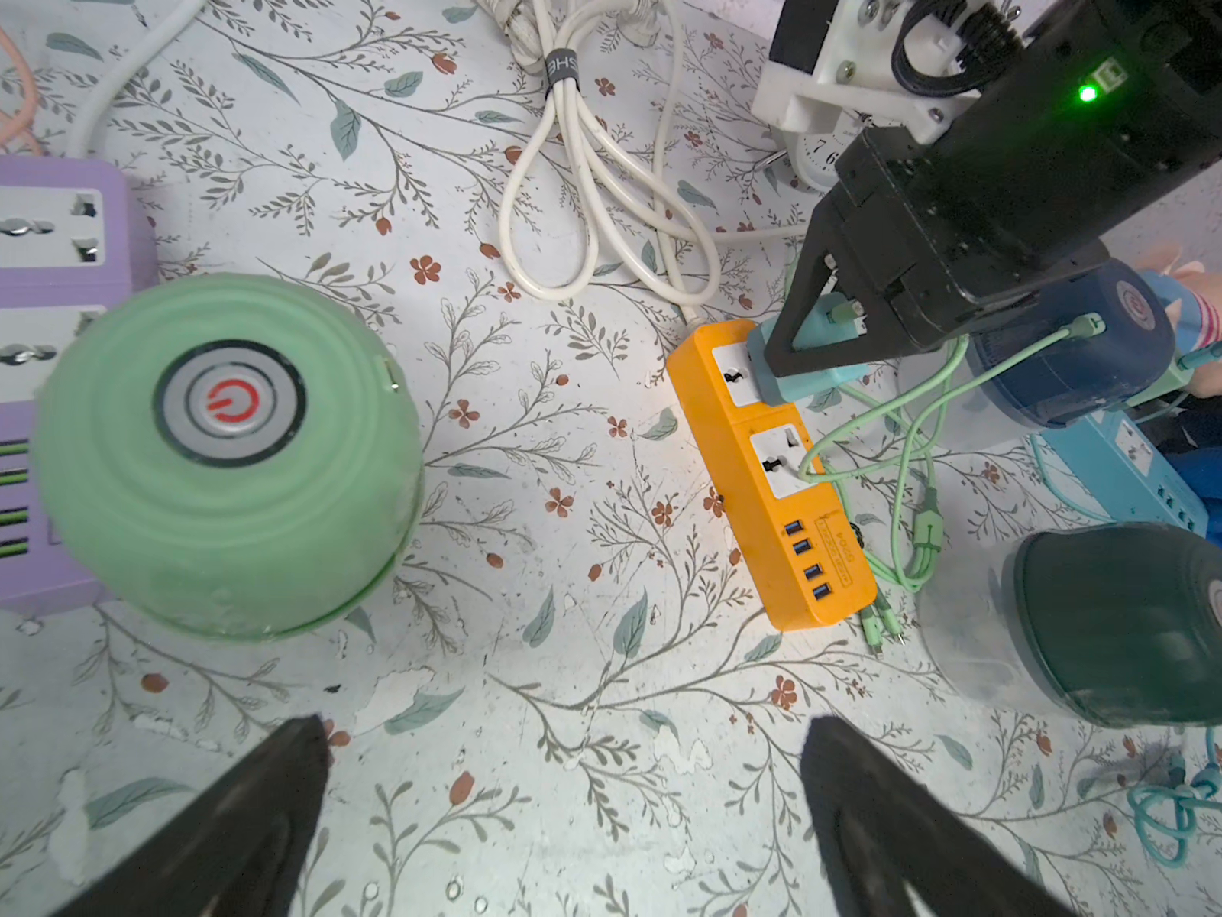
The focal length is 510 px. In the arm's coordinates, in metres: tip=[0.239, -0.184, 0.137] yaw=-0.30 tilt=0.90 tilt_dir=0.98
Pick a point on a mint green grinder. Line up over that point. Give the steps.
Mint green grinder: at (227, 454)
Going straight down, the gripper lands at: (468, 706)
Offset right in the picture ≈ -0.071 m
Offset up in the picture ≈ 0.052 m
Picture right, in the arm's axes = (cos(yaw), sin(yaw)) = (cos(-0.30), sin(-0.30)) = (0.955, -0.296)
Picture up, in the arm's axes = (-sin(yaw), cos(yaw)) = (0.296, 0.955)
Move = offset right × picture right + offset up × picture up = -0.071 × (0.955, -0.296) + 0.052 × (0.296, 0.955) = (-0.052, 0.071) m
New position = tip + move = (0.239, -0.184) + (-0.052, 0.071) = (0.187, -0.113) m
Distance to move = √((-0.052)² + 0.071²) = 0.088 m
Already lined up (within 0.02 m)? 0.088 ≥ 0.02, so no
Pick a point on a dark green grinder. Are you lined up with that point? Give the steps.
Dark green grinder: at (1140, 627)
Going straight down, the gripper lands at: (468, 706)
Offset right in the picture ≈ 0.271 m
Offset up in the picture ≈ 0.026 m
Picture right, in the arm's axes = (cos(yaw), sin(yaw)) = (cos(-0.30), sin(-0.30)) = (0.955, -0.296)
Picture up, in the arm's axes = (-sin(yaw), cos(yaw)) = (0.296, 0.955)
Move = offset right × picture right + offset up × picture up = 0.271 × (0.955, -0.296) + 0.026 × (0.296, 0.955) = (0.267, -0.055) m
New position = tip + move = (0.239, -0.184) + (0.267, -0.055) = (0.506, -0.239) m
Distance to move = √(0.267² + (-0.055)²) = 0.273 m
Lined up (within 0.02 m)? 0.273 ≥ 0.02, so no
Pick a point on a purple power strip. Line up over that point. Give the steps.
Purple power strip: at (39, 238)
Going straight down, the gripper lands at: (468, 706)
Offset right in the picture ≈ -0.170 m
Offset up in the picture ≈ 0.150 m
Picture right, in the arm's axes = (cos(yaw), sin(yaw)) = (cos(-0.30), sin(-0.30)) = (0.955, -0.296)
Picture up, in the arm's axes = (-sin(yaw), cos(yaw)) = (0.296, 0.955)
Move = offset right × picture right + offset up × picture up = -0.170 × (0.955, -0.296) + 0.150 × (0.296, 0.955) = (-0.118, 0.194) m
New position = tip + move = (0.239, -0.184) + (-0.118, 0.194) = (0.121, 0.010) m
Distance to move = √((-0.118)² + 0.194²) = 0.227 m
Already lined up (within 0.02 m)? 0.227 ≥ 0.02, so no
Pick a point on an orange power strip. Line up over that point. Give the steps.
Orange power strip: at (775, 493)
Going straight down, the gripper lands at: (468, 706)
Offset right in the picture ≈ 0.143 m
Offset up in the picture ≈ 0.089 m
Picture right, in the arm's axes = (cos(yaw), sin(yaw)) = (cos(-0.30), sin(-0.30)) = (0.955, -0.296)
Picture up, in the arm's axes = (-sin(yaw), cos(yaw)) = (0.296, 0.955)
Move = offset right × picture right + offset up × picture up = 0.143 × (0.955, -0.296) + 0.089 × (0.296, 0.955) = (0.163, 0.043) m
New position = tip + move = (0.239, -0.184) + (0.163, 0.043) = (0.402, -0.141) m
Distance to move = √(0.163² + 0.043²) = 0.169 m
Already lined up (within 0.02 m)? 0.169 ≥ 0.02, so no
